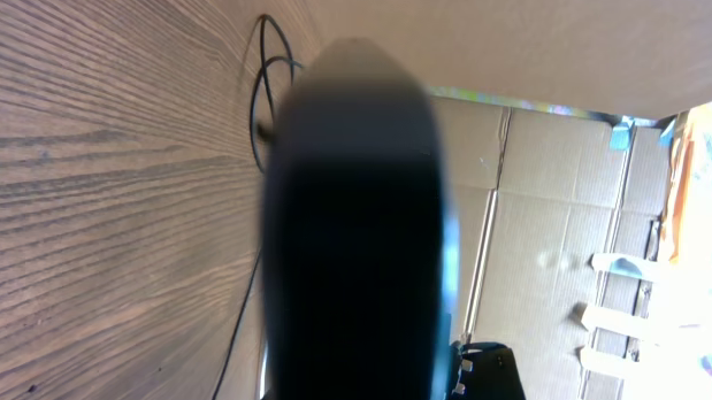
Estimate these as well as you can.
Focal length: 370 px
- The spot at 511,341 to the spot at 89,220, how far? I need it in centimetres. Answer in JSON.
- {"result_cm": 101.8}
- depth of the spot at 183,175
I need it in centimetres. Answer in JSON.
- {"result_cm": 31.2}
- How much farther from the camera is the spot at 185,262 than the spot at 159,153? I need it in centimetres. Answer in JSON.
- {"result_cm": 6.2}
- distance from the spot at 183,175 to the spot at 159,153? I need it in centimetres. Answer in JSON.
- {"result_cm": 3.8}
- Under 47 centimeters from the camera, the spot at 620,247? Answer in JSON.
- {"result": false}
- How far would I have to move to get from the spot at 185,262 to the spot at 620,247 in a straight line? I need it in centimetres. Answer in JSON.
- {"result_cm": 102.4}
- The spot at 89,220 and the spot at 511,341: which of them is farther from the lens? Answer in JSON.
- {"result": "spot at 511,341"}
